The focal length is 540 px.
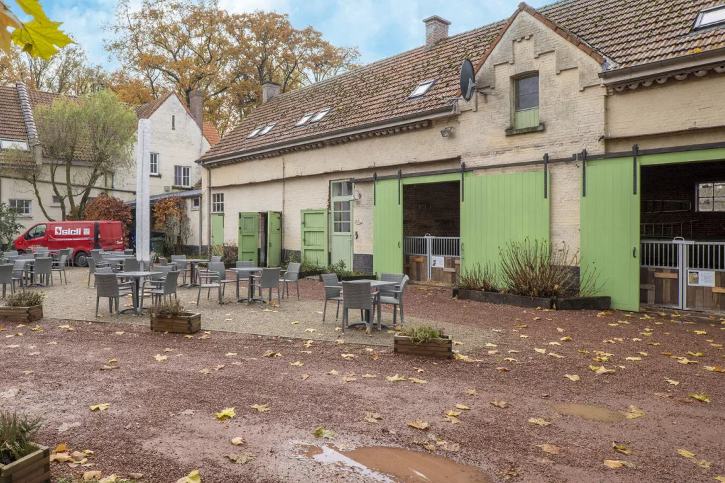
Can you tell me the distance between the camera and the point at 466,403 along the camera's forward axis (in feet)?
18.4

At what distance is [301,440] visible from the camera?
444 centimetres

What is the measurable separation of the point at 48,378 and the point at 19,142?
973 inches

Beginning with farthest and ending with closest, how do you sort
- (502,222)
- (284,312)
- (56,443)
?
(502,222) > (284,312) > (56,443)

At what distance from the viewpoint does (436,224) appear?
62.2ft

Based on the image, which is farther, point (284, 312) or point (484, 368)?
point (284, 312)

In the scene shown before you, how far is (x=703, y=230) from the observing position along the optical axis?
18.8m

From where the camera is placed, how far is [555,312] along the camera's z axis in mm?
11580

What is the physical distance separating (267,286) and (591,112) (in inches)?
313

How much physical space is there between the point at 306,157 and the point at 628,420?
48.9ft

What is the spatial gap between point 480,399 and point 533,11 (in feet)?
34.9

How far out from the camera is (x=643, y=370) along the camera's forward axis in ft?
23.5

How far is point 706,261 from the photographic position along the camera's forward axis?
12.1 m

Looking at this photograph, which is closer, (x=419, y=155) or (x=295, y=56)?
(x=419, y=155)

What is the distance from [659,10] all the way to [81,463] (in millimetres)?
14213

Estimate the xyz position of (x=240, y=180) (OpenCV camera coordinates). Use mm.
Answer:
(-4983, -2474, 21625)

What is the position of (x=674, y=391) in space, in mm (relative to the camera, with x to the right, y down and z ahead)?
(3282, 1593, 6289)

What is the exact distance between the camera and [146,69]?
34530mm

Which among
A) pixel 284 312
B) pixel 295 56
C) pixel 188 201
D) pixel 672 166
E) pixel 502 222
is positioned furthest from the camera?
pixel 295 56

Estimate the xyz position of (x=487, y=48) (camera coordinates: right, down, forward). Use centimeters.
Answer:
(318, -501, 1444)

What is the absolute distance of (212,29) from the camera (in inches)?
1364

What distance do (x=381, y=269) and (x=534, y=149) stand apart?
17.7ft

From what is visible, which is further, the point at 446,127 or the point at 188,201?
the point at 188,201
